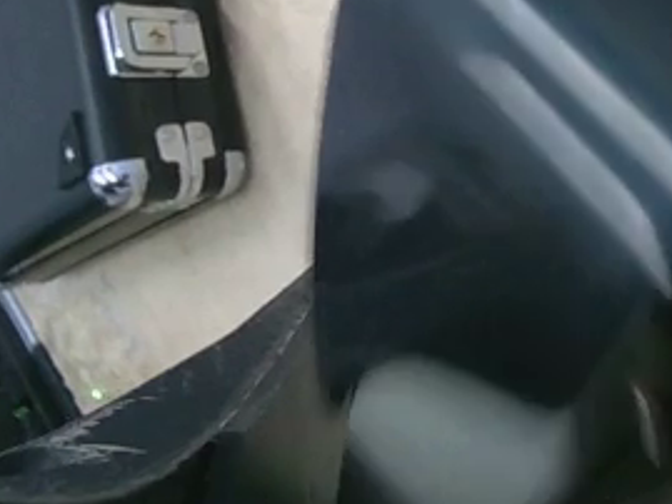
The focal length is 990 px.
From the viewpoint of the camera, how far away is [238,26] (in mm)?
400

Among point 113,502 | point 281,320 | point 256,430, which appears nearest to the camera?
point 113,502

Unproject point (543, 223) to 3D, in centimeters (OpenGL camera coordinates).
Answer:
(1.9, 0.3, -9.1)

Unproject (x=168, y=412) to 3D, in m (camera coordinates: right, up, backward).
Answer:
(-0.014, -0.014, -0.089)

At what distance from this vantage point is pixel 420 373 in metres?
0.11

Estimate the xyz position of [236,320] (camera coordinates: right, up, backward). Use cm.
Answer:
(-4.0, -2.8, -42.7)

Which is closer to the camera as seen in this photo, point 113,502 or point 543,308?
point 113,502

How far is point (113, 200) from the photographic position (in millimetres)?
375

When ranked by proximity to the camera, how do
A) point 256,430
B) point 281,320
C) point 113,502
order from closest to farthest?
point 113,502 → point 256,430 → point 281,320

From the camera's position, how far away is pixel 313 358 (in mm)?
114

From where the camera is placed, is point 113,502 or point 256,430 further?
point 256,430

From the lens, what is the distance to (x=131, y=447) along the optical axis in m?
0.08

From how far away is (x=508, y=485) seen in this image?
10.9 centimetres

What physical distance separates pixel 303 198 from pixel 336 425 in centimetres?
25.5

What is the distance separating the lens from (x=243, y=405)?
91 millimetres

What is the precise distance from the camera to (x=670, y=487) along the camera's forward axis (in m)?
0.10

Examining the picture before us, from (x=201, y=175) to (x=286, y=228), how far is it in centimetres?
3.8

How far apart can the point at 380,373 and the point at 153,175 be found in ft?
0.88

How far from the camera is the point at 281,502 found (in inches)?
3.94

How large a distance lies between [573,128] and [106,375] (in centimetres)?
47.3

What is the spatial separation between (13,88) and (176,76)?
0.266 feet

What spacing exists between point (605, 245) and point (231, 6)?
340mm

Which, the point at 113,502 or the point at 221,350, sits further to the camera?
the point at 221,350
